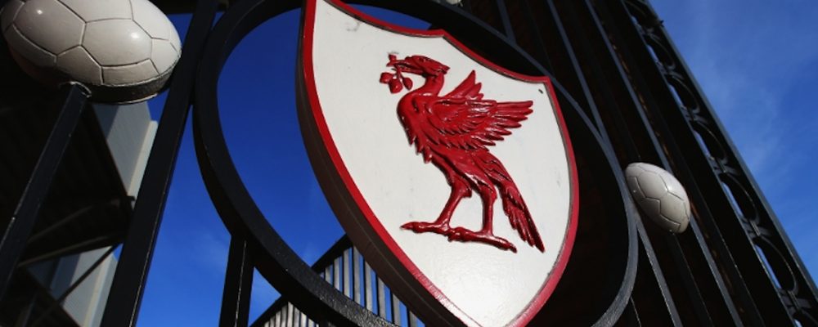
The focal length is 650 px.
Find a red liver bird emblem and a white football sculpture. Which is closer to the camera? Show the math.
Red liver bird emblem: pixel (462, 148), depth ~ 117.6 cm
White football sculpture: pixel (659, 195), depth ~ 143.5 cm
Depths: 117.6 < 143.5
Answer: red liver bird emblem
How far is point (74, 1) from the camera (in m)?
0.85
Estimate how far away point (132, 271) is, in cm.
76.8
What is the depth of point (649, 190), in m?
1.44
